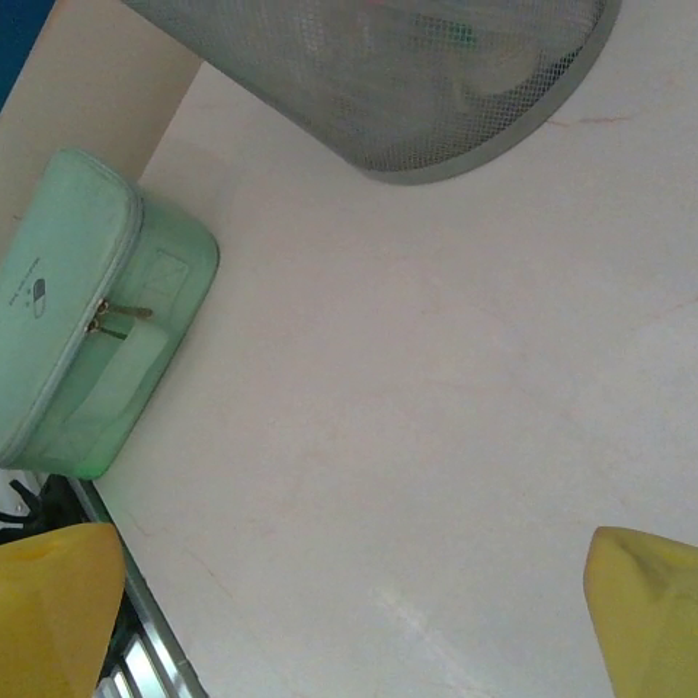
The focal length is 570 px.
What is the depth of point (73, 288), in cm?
44.4
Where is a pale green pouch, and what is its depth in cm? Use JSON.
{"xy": [79, 323], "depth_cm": 42.1}
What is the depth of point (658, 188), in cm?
27.4
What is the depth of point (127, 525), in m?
0.462
